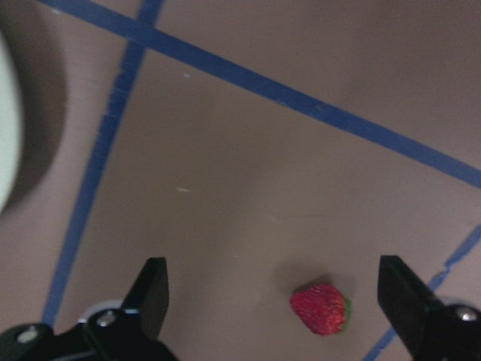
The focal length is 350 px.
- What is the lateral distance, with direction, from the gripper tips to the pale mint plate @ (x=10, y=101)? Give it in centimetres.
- About 12.4 centimetres to the left, I think.
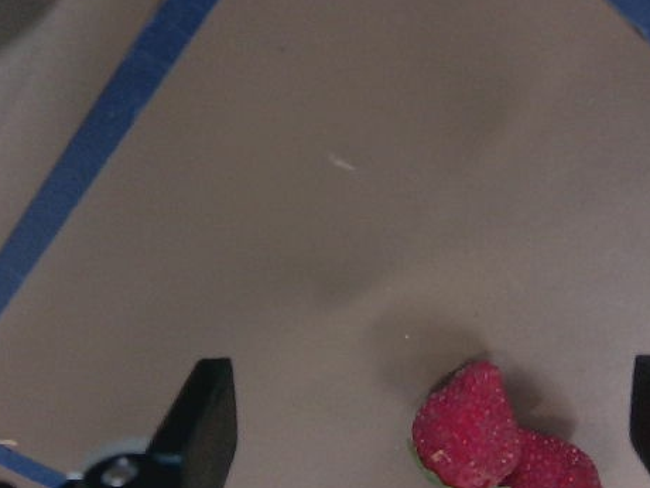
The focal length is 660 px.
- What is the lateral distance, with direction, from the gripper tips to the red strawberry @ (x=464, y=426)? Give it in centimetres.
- About 1.0 centimetres to the right, I think.
